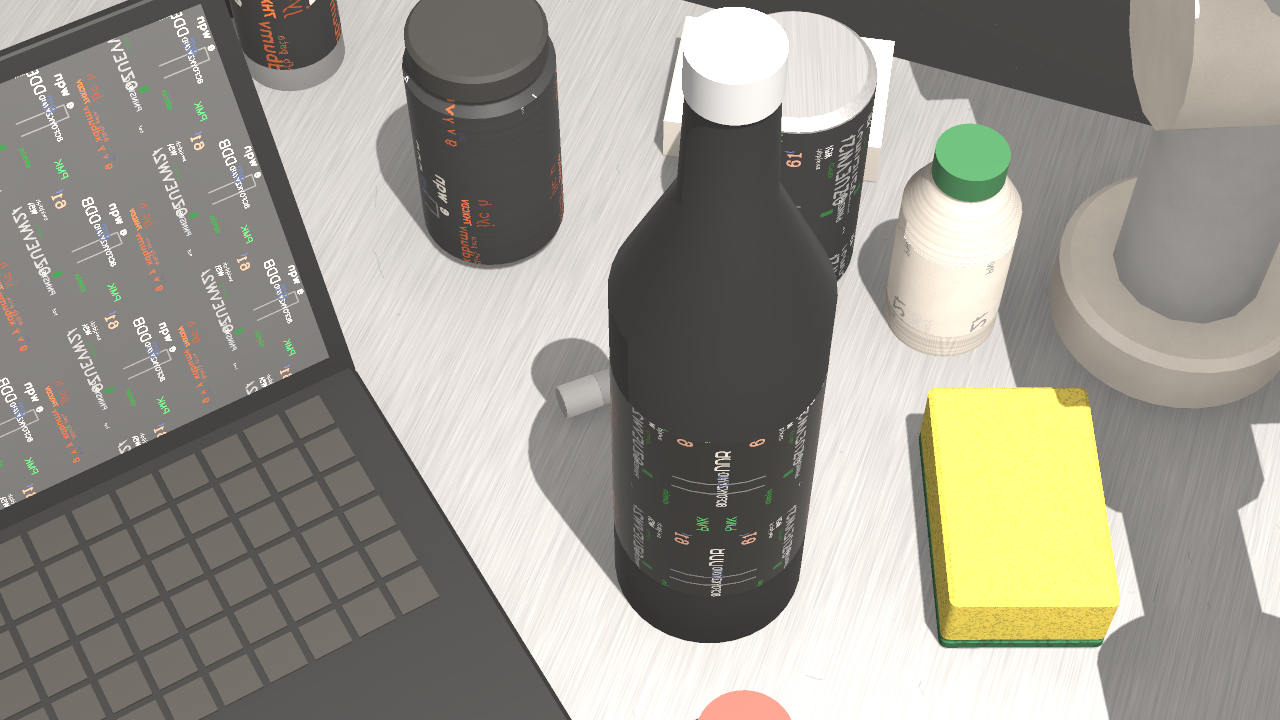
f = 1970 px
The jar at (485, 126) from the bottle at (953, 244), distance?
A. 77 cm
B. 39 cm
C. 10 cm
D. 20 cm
D
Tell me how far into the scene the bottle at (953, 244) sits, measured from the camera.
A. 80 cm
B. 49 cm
A
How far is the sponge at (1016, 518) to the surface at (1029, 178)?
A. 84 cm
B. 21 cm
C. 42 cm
B
